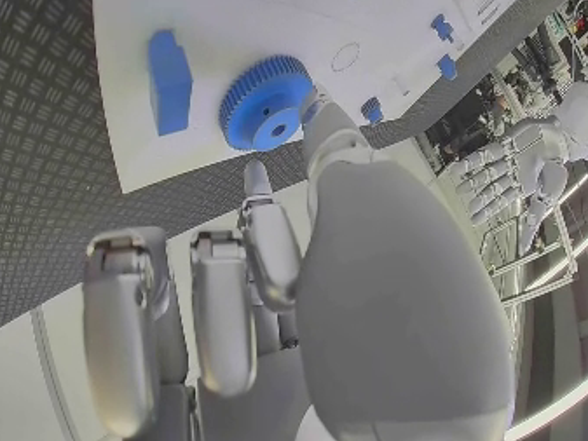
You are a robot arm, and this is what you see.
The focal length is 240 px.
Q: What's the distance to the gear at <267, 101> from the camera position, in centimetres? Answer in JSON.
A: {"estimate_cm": 12.2}
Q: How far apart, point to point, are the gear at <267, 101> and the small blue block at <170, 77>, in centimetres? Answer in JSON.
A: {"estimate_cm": 6.3}
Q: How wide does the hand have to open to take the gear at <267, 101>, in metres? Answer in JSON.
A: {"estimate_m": 0.055}
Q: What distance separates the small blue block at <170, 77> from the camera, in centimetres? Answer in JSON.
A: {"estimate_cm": 6.4}
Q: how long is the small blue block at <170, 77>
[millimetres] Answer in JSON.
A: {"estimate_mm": 33}
